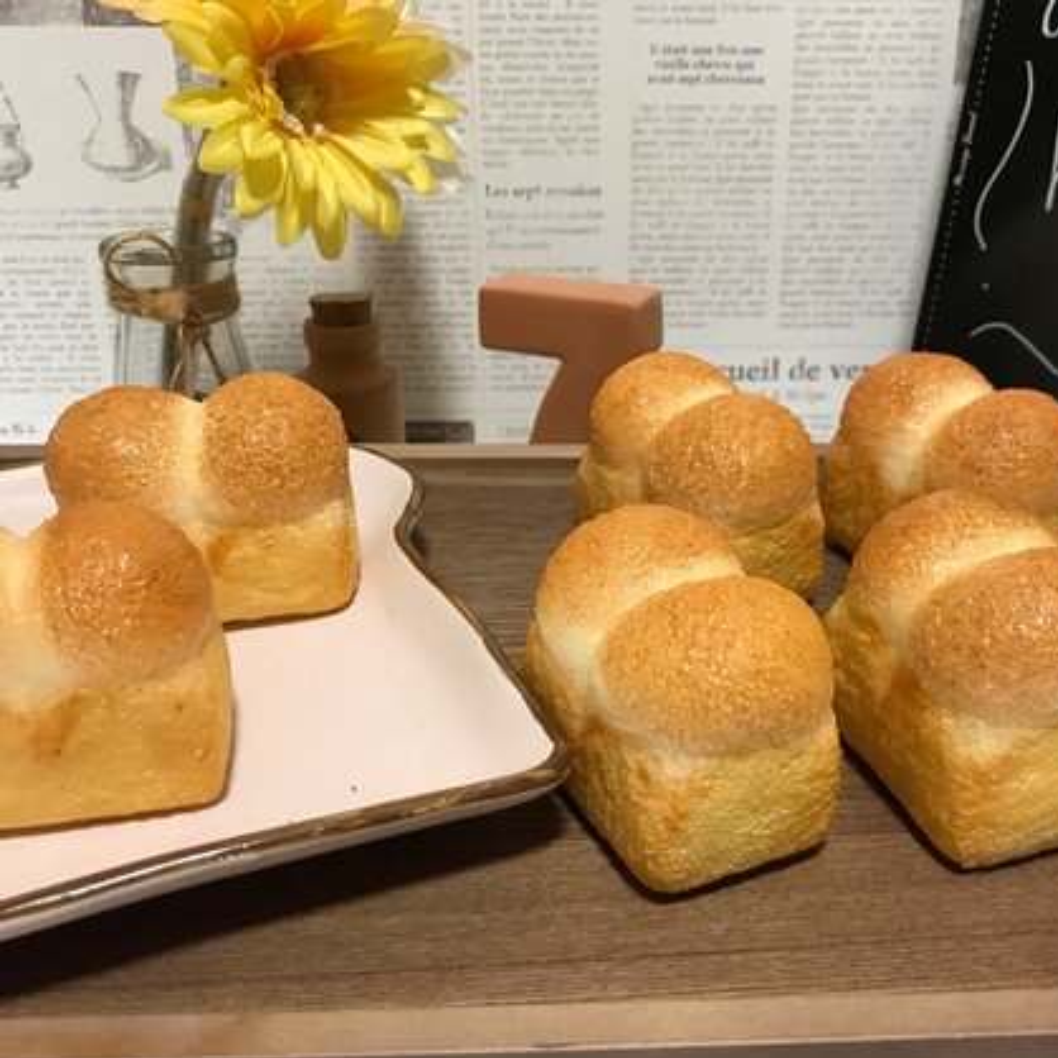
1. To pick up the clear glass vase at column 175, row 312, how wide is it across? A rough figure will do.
To grasp the clear glass vase at column 175, row 312, the gripper must open about 4 centimeters.
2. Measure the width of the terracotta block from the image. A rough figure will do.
From the image, the width of the terracotta block is estimated at 5 centimeters.
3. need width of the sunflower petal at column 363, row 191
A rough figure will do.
The real width of the sunflower petal at column 363, row 191 is roughly 1 centimeter.
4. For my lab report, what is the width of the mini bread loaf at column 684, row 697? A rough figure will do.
The estimated width of the mini bread loaf at column 684, row 697 is 5 centimeters.
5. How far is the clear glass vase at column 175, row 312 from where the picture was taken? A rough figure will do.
Relative to the camera, the clear glass vase at column 175, row 312 sits at a depth of 48 centimeters.
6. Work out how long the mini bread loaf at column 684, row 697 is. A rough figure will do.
In real life, the mini bread loaf at column 684, row 697 is about 8 centimeters long.
